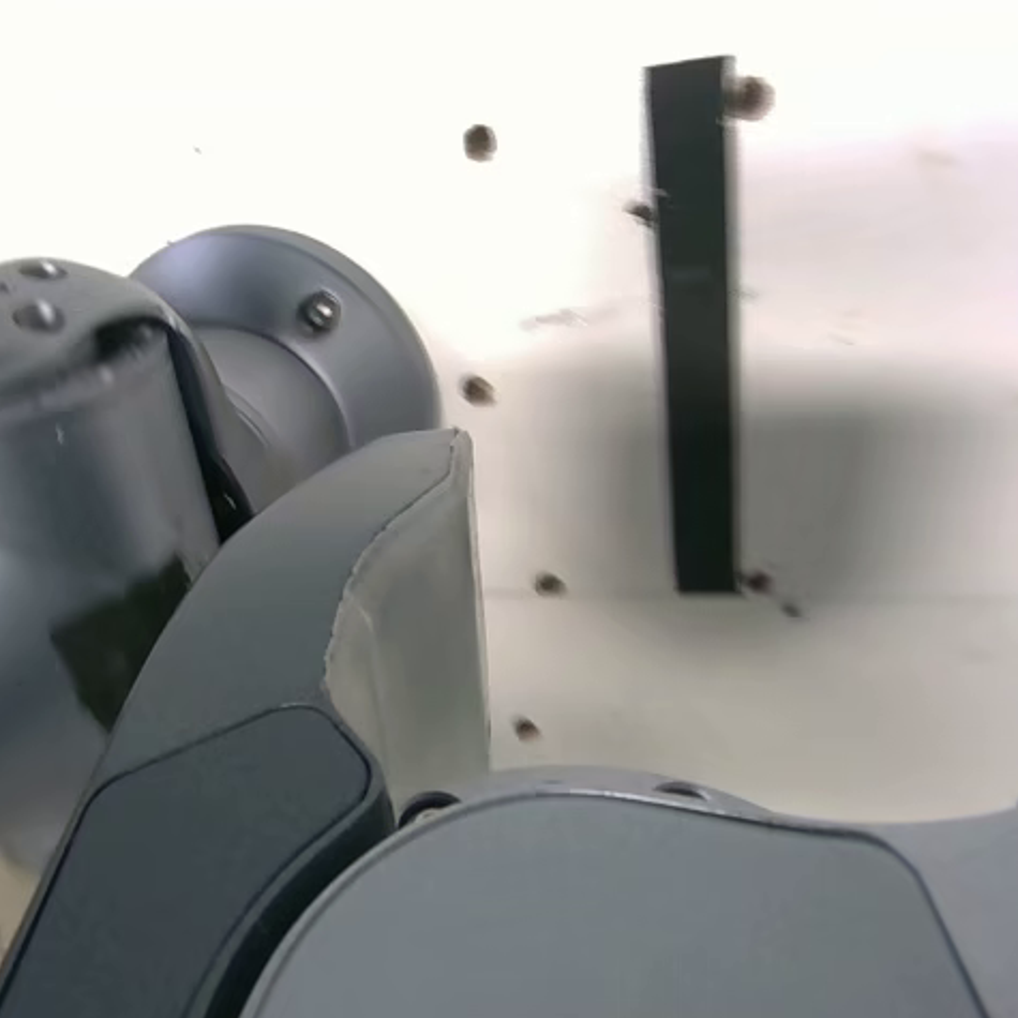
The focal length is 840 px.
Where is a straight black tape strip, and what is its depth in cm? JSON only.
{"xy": [697, 331], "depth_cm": 22.0}
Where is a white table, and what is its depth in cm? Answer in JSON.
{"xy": [939, 721], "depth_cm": 26.8}
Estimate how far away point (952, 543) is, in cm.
23.5
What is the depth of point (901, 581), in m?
0.24
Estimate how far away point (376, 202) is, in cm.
22.2
